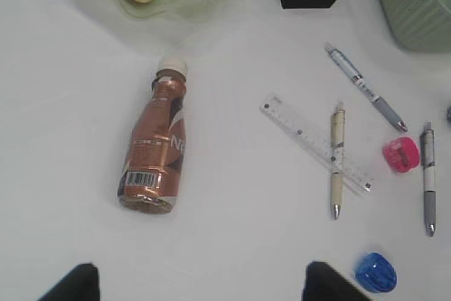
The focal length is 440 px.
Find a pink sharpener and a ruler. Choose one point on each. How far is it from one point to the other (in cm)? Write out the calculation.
Pink sharpener: at (401, 152), depth ~ 52.8 cm
Ruler: at (314, 142), depth ~ 52.7 cm
Gap in the image plane ~ 10.3 cm
Depth gap = 52.8 - 52.7 = 0.1 cm
Total distance = sqrt(gap in the image plane**2 + depth gap**2) = sqrt(10.3**2 + 0.1**2) = 10.3 cm
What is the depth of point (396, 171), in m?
0.547
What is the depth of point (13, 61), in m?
0.472
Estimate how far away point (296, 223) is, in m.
0.497
